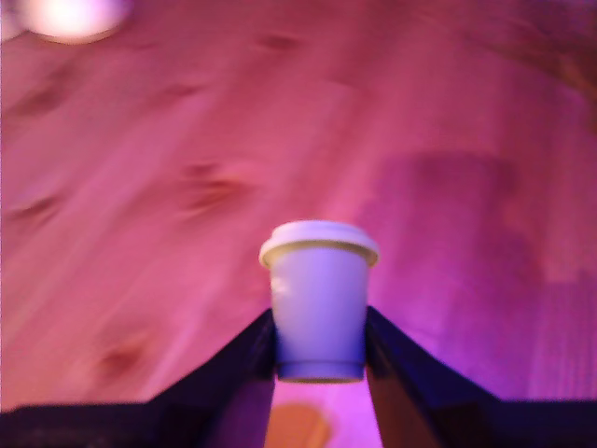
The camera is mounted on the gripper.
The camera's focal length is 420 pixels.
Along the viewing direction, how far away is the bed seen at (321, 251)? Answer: Not in view
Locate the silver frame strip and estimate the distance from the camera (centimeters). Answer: Not in view
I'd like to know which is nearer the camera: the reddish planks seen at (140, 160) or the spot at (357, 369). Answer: The spot at (357, 369)
